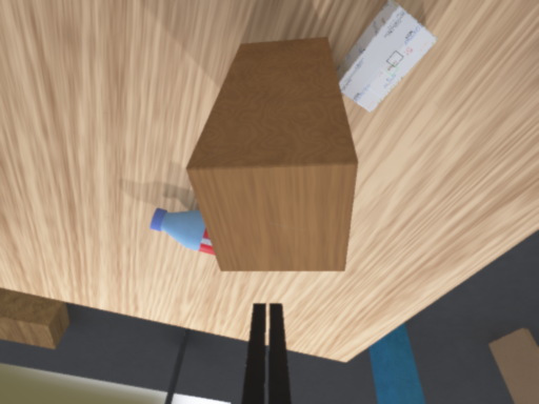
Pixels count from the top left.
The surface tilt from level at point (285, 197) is 0 deg.
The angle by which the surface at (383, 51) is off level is 0 deg.
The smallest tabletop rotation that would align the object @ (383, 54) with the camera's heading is 27 deg.
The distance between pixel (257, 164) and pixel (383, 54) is 186 mm.
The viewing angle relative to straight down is 43 deg.
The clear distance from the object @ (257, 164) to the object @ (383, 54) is 5 mm.
